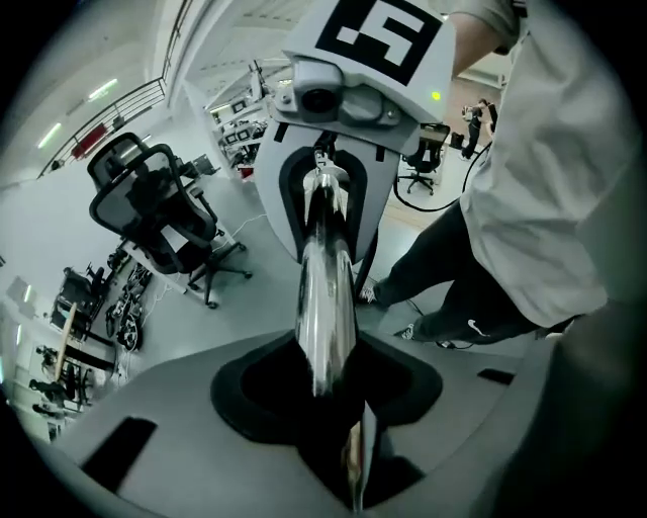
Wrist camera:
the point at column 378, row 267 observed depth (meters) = 1.08
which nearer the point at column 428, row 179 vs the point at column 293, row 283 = point at column 293, row 283
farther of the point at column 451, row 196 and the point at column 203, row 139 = point at column 203, row 139
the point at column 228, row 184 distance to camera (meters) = 2.86
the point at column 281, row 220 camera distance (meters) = 0.11
